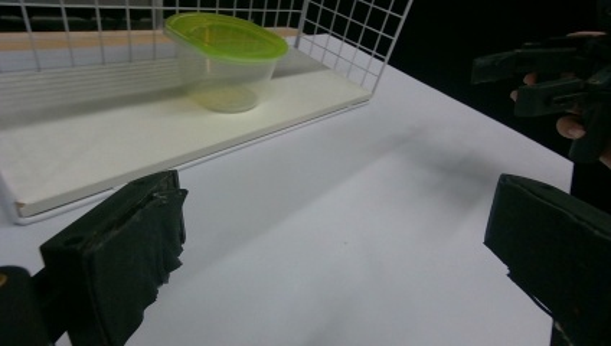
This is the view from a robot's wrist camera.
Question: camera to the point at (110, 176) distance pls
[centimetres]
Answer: 20 centimeters.

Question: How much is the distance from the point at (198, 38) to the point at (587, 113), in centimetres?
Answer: 34 centimeters.

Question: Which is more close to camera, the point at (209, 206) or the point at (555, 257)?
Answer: The point at (555, 257).

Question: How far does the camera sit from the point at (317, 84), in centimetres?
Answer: 40 centimeters.

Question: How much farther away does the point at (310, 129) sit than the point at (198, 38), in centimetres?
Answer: 6 centimeters.

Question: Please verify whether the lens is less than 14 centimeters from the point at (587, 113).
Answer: No.

